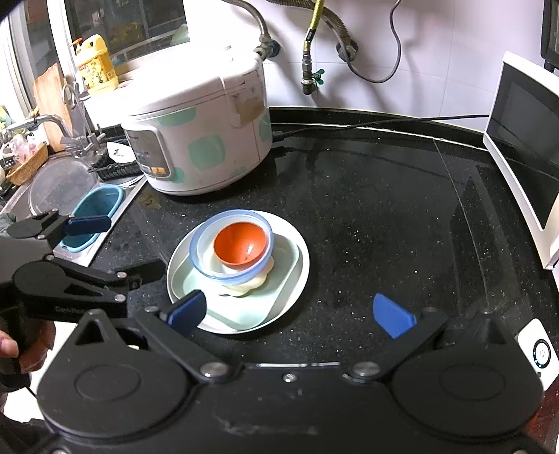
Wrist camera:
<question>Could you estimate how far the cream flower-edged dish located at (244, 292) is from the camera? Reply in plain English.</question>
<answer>The distance between the lens and the cream flower-edged dish located at (244, 292) is 0.307 m.</answer>
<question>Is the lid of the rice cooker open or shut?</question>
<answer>The lid of the rice cooker is shut.</answer>
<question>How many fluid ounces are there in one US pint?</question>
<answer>There are 16 US fluid ounces in one US pint.</answer>
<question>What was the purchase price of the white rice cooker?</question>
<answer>The photo cannot show that.</answer>
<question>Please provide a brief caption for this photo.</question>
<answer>Stacked dishes on a dark kitchen counter</answer>
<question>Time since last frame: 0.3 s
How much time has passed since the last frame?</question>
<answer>0.3 s</answer>
